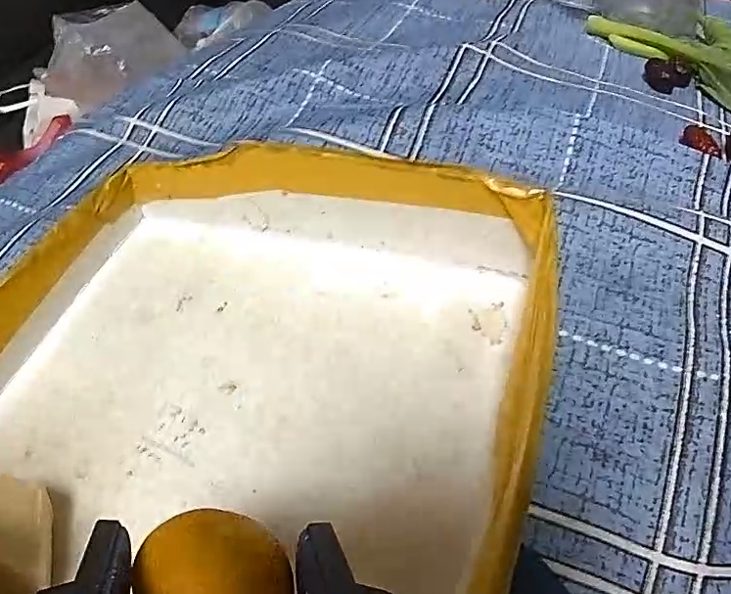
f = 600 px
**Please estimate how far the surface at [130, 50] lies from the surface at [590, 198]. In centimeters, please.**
59.1

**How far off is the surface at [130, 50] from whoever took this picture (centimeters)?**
64.2

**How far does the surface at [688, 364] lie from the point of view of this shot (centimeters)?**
19.5

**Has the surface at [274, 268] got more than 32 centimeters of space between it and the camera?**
No

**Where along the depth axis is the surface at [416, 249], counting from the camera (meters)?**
0.230

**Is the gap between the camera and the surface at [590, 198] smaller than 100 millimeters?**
No

